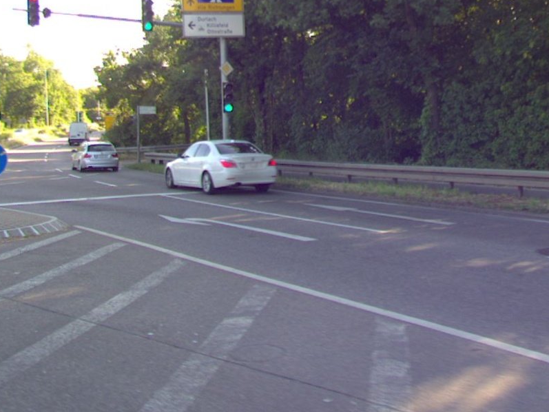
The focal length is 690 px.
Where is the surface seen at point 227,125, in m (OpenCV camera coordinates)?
(-2.43, -4.14, 36.24)

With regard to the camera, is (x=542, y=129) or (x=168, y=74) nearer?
(x=542, y=129)

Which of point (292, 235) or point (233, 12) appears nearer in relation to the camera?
point (292, 235)

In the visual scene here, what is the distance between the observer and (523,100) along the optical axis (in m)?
17.6

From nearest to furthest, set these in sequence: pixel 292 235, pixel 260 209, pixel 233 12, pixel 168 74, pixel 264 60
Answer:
1. pixel 292 235
2. pixel 260 209
3. pixel 233 12
4. pixel 264 60
5. pixel 168 74

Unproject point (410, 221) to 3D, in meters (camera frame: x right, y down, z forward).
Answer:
(2.52, 0.27, 12.55)

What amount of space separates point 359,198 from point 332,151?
26.7ft

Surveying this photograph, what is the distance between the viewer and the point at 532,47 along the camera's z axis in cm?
1751

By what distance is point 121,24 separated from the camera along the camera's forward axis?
23.9 m

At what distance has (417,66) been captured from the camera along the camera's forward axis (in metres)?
19.5

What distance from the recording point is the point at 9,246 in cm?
1075

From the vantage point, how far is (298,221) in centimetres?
1285

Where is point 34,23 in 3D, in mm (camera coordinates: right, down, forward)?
(-7802, -5823, 22693)

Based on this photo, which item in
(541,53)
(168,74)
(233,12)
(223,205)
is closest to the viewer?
(223,205)

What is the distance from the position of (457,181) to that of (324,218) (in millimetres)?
3375

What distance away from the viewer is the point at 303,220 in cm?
1315

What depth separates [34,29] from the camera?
22.7 meters

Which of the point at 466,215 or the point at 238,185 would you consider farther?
the point at 238,185

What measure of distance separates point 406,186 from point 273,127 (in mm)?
20978

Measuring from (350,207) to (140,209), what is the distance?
189 inches

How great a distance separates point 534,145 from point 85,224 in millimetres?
10925

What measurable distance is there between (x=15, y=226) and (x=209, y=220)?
11.4ft

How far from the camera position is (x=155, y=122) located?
4817cm
